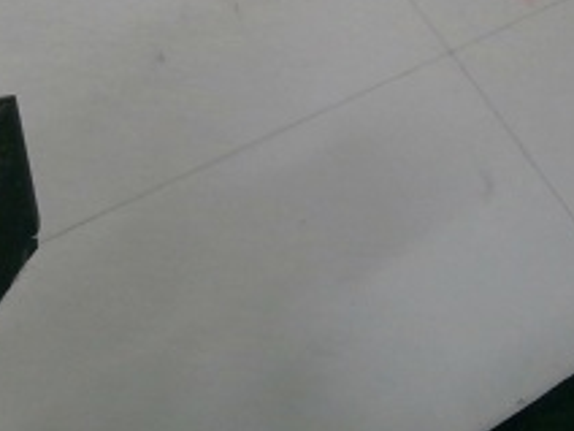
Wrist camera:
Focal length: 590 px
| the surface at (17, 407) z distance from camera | 157 millimetres |
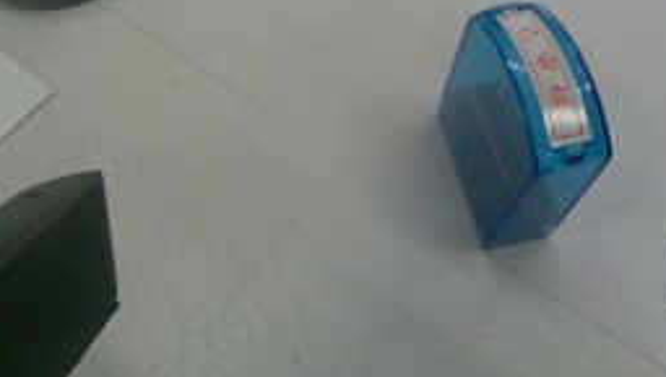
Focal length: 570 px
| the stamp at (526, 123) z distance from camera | 126 millimetres |
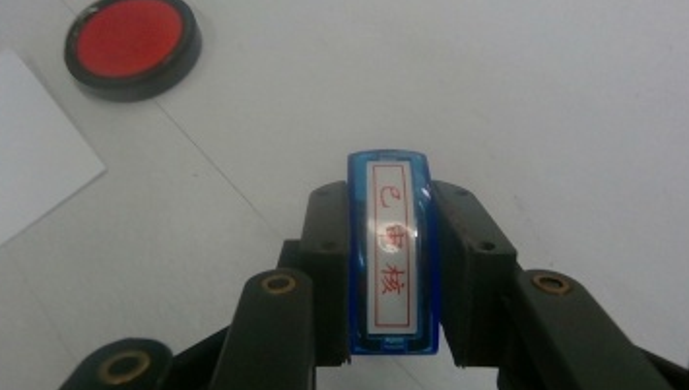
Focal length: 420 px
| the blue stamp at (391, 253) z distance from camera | 83 millimetres |
